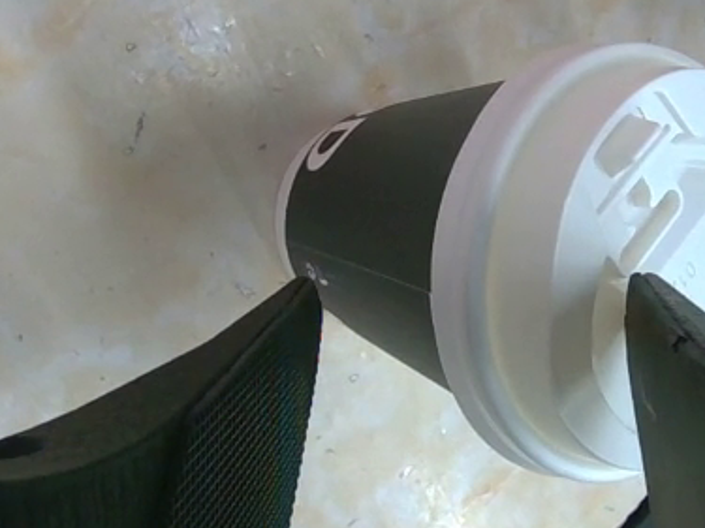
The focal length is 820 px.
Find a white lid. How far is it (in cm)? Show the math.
Position in the image: (621, 170)
Edge pixels: (617, 46), (617, 478)
Size in the image = 478 - 46 = 432 px
True size ~ 8.3 cm
Distance = focal length * true size / size in the image = 820 * 8.3 / 432 = 15.8 cm
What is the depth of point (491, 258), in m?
0.140
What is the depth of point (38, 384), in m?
0.196
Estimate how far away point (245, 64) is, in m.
0.224
